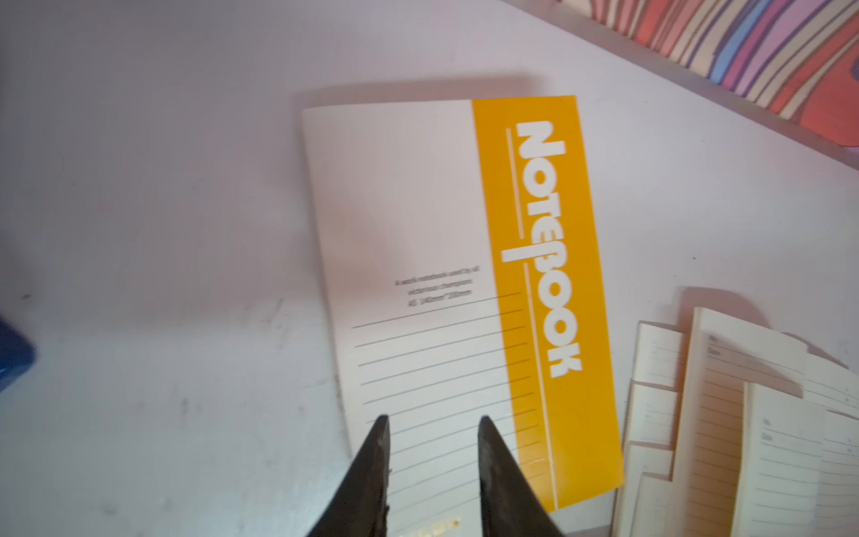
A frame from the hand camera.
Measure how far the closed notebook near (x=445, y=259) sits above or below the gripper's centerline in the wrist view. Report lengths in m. A correction of 0.020 m up.
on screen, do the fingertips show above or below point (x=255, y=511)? The fingertips appear above point (x=255, y=511) in the picture.
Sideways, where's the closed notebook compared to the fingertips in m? Probably 0.007 m right.
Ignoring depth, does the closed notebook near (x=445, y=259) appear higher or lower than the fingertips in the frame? The closed notebook near (x=445, y=259) is higher in the frame.
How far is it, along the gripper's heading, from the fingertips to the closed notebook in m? Close to 0.077 m.
